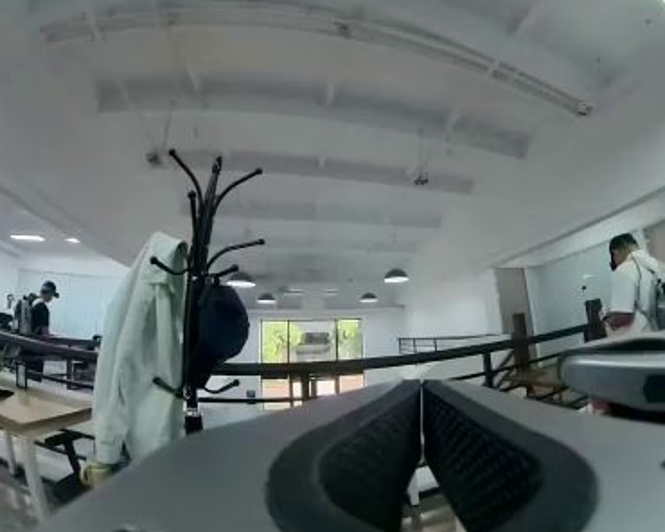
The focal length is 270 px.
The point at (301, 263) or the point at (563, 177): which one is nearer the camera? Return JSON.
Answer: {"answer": "point at (563, 177)"}
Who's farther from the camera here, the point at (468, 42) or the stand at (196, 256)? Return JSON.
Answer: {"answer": "point at (468, 42)"}
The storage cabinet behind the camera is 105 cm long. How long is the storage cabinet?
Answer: 105 cm
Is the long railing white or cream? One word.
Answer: Black
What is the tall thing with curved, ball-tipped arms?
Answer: A coat rack
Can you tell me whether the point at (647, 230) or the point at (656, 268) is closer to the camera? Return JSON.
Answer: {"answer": "point at (656, 268)"}
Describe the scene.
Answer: This is a bright indoor space with a high white ceiling, hanging lamps and a large window at the far end. A light garment and a dark cap hang in the foreground on the left, and a person stands on each side of the room. Part of the gripper fills the bottom of the view.
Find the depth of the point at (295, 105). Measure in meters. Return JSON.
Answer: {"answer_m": 2.90}
